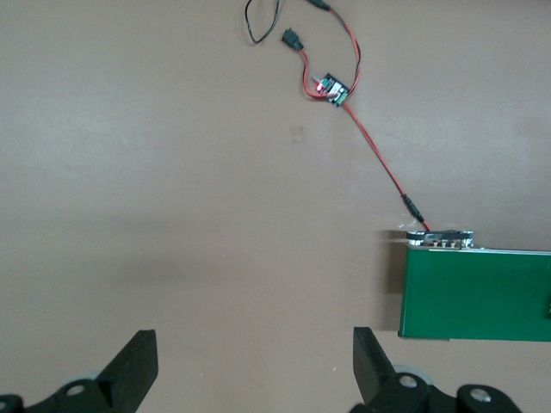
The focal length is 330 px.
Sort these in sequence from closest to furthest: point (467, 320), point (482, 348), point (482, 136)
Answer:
point (467, 320) < point (482, 136) < point (482, 348)

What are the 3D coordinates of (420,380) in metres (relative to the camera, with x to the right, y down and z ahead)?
(0.045, 0.054, 0.105)

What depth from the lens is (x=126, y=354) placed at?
0.126 m

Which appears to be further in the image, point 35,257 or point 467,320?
point 35,257

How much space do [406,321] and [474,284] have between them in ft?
0.409

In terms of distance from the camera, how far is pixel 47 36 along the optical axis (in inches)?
21.58

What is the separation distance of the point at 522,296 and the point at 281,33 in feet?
1.925

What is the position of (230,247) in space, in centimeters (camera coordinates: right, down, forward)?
(-8.5, 6.6, 59.5)

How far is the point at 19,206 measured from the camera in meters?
0.578

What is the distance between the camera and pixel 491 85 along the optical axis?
1.877 feet

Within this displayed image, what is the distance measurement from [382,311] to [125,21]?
2.211ft

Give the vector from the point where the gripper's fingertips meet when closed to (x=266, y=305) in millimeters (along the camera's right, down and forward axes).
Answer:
(-11, 112, 444)

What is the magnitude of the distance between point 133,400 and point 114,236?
518mm

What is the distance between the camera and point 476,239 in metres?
0.602

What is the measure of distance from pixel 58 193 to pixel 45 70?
0.205m

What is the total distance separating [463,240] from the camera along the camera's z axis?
55.9 centimetres

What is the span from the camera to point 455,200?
0.593m

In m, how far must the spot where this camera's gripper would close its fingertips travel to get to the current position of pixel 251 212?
0.430

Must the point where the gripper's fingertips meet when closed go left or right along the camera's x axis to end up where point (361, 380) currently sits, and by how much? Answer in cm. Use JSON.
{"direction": "right", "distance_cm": 4.4}

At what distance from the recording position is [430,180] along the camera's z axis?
588 millimetres

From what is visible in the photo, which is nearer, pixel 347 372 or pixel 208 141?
pixel 208 141

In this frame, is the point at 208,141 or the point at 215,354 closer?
the point at 208,141

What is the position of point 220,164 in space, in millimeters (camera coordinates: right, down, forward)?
(-100, -79, 578)

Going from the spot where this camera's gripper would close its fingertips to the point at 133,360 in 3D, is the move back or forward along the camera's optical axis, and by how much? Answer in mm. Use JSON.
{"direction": "back", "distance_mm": 38}

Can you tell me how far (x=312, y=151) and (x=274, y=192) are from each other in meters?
0.097

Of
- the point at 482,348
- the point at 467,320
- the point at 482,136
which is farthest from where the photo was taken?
the point at 482,348

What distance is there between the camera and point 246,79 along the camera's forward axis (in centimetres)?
56.3
